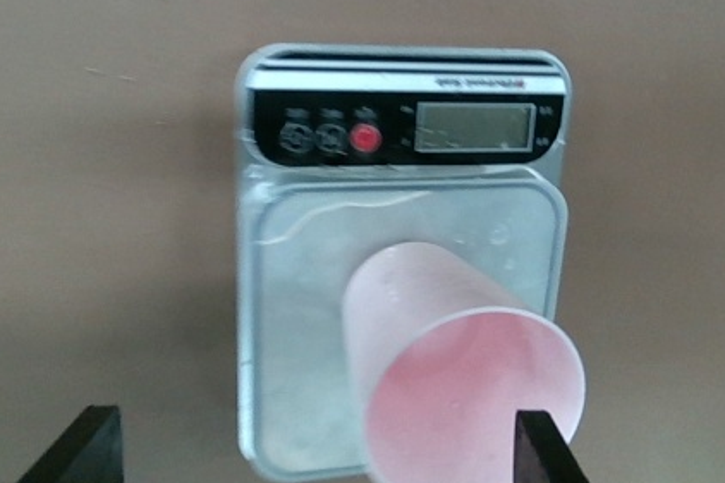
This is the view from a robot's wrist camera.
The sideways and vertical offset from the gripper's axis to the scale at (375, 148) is 0.02 metres to the right and 0.06 metres up.
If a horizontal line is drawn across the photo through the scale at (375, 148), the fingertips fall below it.
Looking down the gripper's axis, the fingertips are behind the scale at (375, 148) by 0.13 metres.
